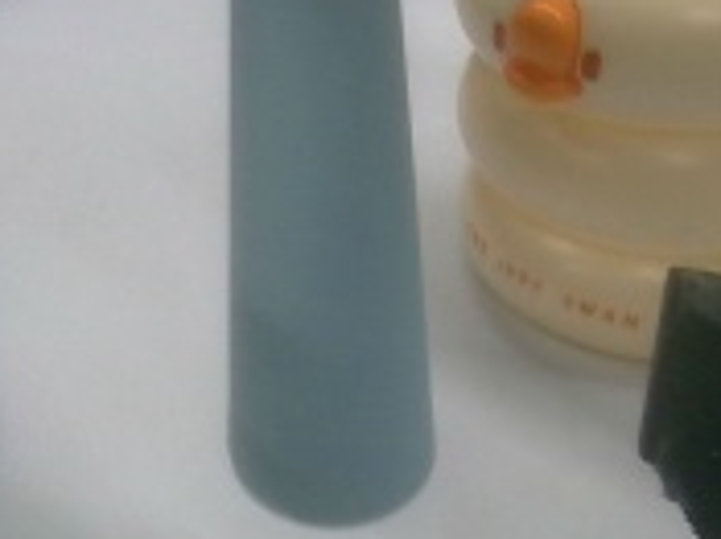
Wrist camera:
**Question:** depth of the point at 521,450
**Answer:** approx. 21.5 centimeters

**Question:** In this picture, how far from the camera is the cream ringed cup @ 698,72?
**Answer:** approx. 17.9 centimeters

**Question:** I'd like the distance from the camera to the point at 632,360.
**Answer:** approx. 23.5 centimeters

**Question:** Estimate the camera's range to the point at 702,174.
**Answer:** approx. 19.5 centimeters

**Question:** Which of these is closer to the viewer: the point at 191,261 or the point at 669,63?
**Answer:** the point at 669,63

